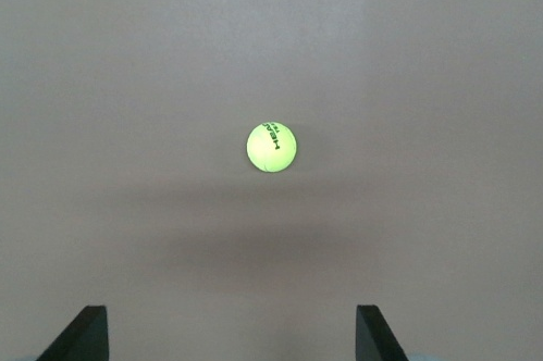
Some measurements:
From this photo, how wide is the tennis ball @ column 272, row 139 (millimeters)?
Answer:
Approx. 64 millimeters
